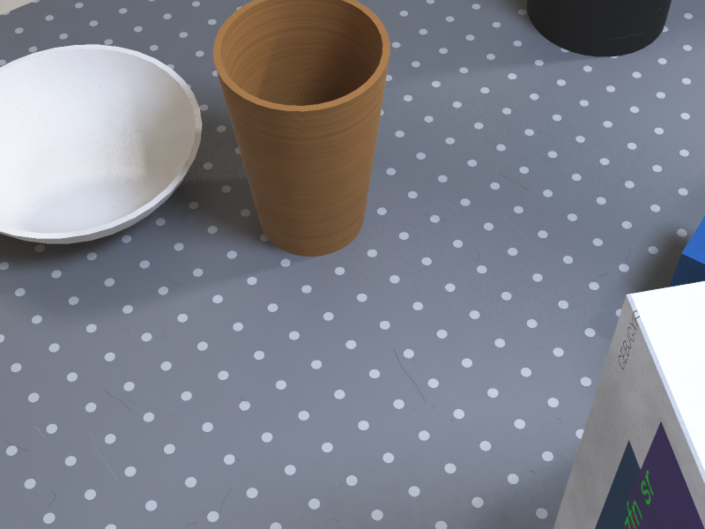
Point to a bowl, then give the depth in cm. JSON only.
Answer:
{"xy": [91, 141], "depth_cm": 57.0}

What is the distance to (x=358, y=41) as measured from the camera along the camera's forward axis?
0.486 meters

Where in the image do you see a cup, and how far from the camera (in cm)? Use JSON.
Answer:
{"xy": [308, 143], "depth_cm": 45.7}

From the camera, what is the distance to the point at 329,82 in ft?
1.680

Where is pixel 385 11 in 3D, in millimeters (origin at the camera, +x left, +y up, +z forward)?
(-18, 139, 631)

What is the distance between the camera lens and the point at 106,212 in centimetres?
54.3

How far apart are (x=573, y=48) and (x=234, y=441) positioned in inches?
11.17

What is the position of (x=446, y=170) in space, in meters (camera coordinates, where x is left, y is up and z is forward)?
(-0.046, 0.046, 0.561)

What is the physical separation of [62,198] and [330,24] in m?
0.159

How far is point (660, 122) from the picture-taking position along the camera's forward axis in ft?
1.900

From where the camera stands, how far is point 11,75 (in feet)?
1.849

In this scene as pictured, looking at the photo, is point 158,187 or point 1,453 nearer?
point 1,453

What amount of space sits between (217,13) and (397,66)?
107 mm

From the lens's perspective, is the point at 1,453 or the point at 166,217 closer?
the point at 1,453

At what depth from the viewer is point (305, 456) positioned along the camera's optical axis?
18.49 inches

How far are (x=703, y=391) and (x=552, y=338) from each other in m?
0.254

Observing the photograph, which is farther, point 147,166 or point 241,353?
point 147,166

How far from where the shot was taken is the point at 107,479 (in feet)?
1.524

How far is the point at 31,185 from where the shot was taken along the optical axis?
21.78 inches
